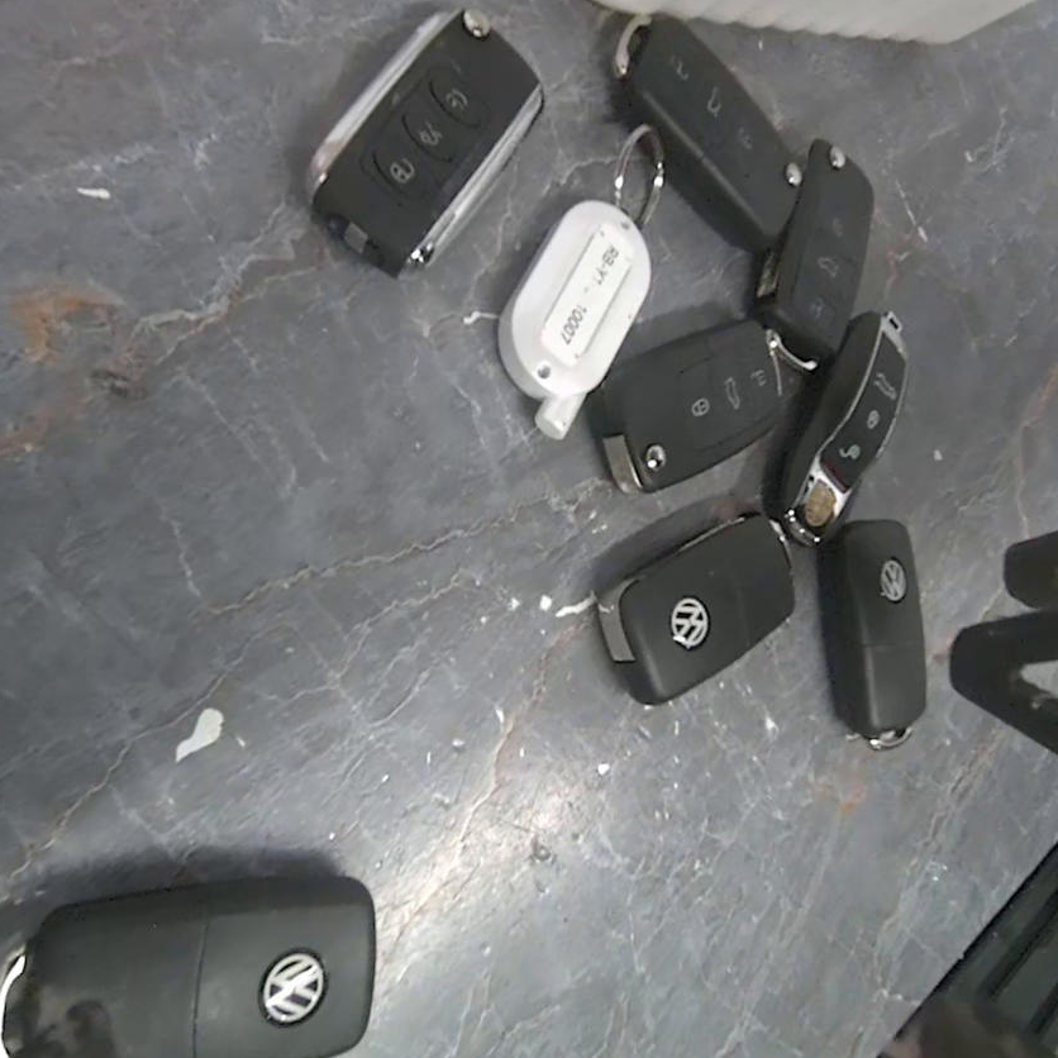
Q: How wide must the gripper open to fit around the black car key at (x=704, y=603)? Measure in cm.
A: 3.3 cm
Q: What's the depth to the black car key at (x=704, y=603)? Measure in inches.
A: 8.9 in
